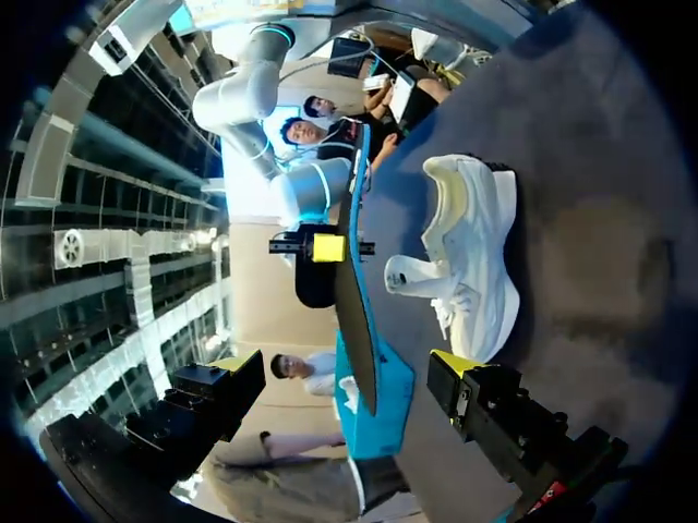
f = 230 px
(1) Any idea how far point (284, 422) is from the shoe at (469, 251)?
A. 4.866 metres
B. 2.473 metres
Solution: B. 2.473 metres
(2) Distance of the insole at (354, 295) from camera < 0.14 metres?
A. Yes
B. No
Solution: B. No
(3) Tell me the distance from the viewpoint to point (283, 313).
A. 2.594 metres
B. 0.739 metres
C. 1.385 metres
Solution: A. 2.594 metres
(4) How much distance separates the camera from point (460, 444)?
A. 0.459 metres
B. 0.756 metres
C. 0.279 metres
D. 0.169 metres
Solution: C. 0.279 metres
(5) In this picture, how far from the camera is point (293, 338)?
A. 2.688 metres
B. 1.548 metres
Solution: A. 2.688 metres
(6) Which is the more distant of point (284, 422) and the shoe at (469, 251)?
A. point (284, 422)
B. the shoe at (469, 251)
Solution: A. point (284, 422)
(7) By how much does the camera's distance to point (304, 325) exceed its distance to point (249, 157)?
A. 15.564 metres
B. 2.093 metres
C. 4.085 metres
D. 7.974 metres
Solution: B. 2.093 metres
